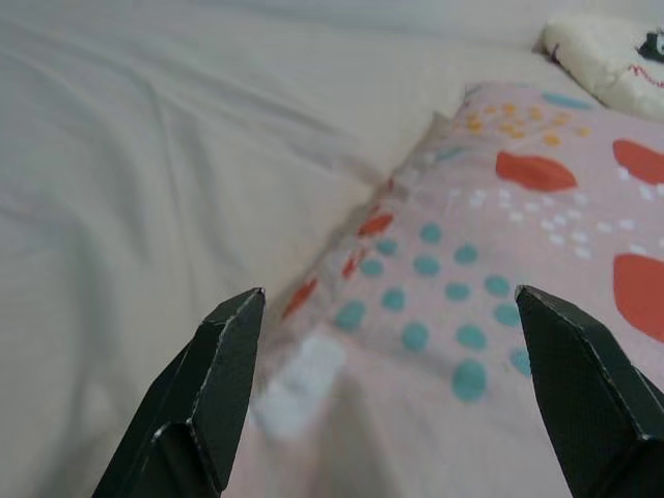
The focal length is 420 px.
Of pixel (x=173, y=325) and pixel (x=148, y=128), the one farther from the camera is pixel (x=148, y=128).
Pixel (x=233, y=168) has a depth from the camera of 39.6 centimetres.
From the look of it, pixel (x=601, y=182) is 27.3 centimetres from the camera.
In this photo, of pixel (x=533, y=374) and pixel (x=328, y=181), the more distant one is pixel (x=328, y=181).
The range from the camera to pixel (x=251, y=233) is 33.6 centimetres.
The segment joining pixel (x=601, y=182) and pixel (x=173, y=325) has a length of 28.7 centimetres.
